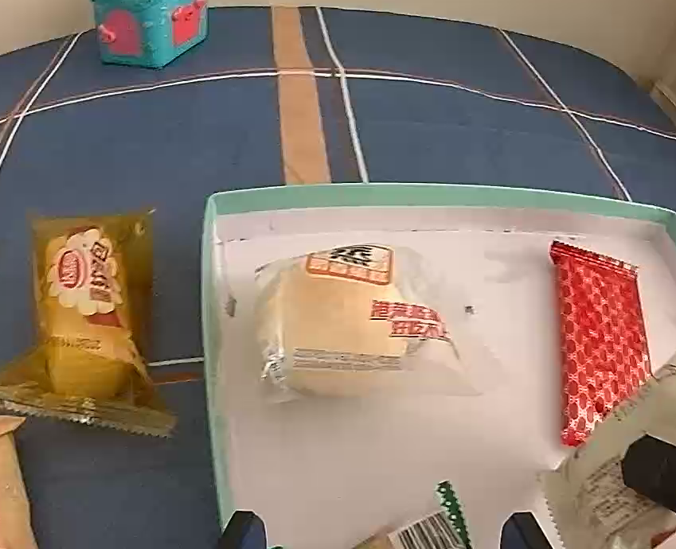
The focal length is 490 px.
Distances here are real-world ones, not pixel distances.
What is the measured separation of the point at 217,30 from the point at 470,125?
24.5 centimetres

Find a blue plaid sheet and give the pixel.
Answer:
[461,114]

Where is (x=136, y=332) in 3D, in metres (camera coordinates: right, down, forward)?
(-0.082, 0.020, 0.187)

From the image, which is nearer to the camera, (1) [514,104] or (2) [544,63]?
(1) [514,104]

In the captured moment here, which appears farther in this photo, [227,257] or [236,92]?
[236,92]

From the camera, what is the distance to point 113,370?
162mm

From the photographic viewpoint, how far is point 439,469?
18.0cm

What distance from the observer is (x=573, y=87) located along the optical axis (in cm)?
43.3

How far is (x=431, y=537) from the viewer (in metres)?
0.144

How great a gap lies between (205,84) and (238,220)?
163mm

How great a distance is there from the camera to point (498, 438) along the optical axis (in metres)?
0.191

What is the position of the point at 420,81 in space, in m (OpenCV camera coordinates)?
(0.060, -0.157, 0.366)

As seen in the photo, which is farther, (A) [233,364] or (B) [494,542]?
(A) [233,364]

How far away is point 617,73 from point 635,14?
0.306 ft

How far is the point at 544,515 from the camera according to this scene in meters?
0.171

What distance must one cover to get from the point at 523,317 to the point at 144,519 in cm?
19.8

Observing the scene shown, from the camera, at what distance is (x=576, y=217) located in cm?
27.2

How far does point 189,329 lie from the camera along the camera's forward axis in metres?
0.210
